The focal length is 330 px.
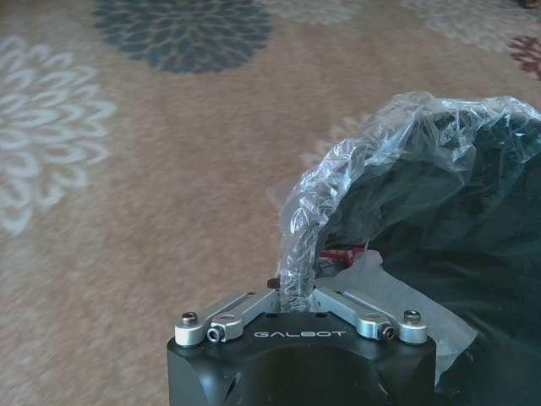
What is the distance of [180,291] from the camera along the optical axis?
43.8 centimetres

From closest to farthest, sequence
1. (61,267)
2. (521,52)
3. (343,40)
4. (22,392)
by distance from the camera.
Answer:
1. (22,392)
2. (61,267)
3. (343,40)
4. (521,52)

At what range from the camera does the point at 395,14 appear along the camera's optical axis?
0.866 m

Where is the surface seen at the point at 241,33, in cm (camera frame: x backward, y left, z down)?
(-72.2, 6.7, -38.0)

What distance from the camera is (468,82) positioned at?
2.535ft

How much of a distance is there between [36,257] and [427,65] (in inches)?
33.68

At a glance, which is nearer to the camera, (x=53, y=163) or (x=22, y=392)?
(x=22, y=392)

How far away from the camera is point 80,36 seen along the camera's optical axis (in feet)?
2.087

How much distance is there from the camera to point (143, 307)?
420 mm

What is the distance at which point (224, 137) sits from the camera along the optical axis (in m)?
0.574

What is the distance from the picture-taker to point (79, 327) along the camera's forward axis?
0.397m

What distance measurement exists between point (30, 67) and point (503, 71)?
103.0 centimetres

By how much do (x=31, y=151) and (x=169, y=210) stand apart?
0.757ft

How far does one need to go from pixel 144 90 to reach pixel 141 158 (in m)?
0.154

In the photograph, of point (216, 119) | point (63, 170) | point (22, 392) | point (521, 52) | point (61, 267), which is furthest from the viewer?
point (521, 52)

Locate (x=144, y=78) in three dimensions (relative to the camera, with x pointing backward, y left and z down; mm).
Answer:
(-611, 236, -239)

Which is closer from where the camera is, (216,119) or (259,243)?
(259,243)

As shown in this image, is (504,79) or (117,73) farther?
(504,79)

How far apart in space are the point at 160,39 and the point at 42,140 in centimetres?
31.3

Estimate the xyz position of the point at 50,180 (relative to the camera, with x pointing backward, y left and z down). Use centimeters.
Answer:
(-48.3, 32.4, -4.0)

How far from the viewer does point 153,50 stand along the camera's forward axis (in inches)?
25.65

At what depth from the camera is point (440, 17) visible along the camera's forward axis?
2.944ft

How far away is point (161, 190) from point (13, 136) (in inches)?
9.67
